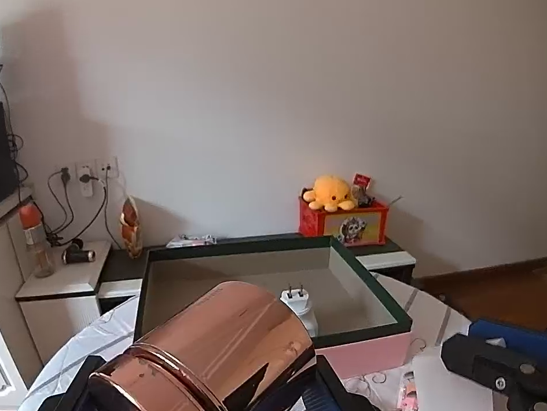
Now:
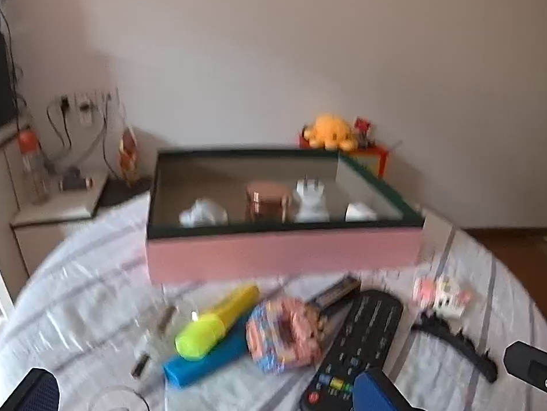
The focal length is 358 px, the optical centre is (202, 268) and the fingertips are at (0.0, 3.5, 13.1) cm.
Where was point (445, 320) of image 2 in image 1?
out of view
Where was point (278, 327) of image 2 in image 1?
out of view
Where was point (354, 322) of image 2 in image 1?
out of view
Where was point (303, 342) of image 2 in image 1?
out of view
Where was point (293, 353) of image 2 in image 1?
out of view
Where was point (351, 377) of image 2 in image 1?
out of view
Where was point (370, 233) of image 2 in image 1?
[355, 343]
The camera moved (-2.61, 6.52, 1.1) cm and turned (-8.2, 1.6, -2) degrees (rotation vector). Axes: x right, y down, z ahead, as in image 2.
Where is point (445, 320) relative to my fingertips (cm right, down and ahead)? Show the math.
Same point in image 1: out of view, so can't triangulate
Depth ≈ 25.1 cm
Right of the camera ≈ 20.7 cm
Down from the camera ≈ 4.4 cm
Offset = (right, down, depth) - fingertips = (20.7, 4.4, 25.1) - (0.0, 3.5, 13.1) = (20.7, 0.9, 12.0) cm
Is that point where the fingertips would close? no
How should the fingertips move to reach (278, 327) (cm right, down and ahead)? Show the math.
Same point in image 1: out of view, so can't triangulate
Depth ≈ 23.6 cm
Right of the camera = (x - centre x) · depth / focal length = (278 - 202) · 23.6 / 358 = 5.0 cm
Down from the camera = (y - centre y) · depth / focal length = (327 - 268) · 23.6 / 358 = 3.9 cm
Offset = (right, down, depth) - fingertips = (5.0, 3.9, 23.6) - (0.0, 3.5, 13.1) = (5.0, 0.4, 10.5) cm
Is that point where the fingertips would close? no
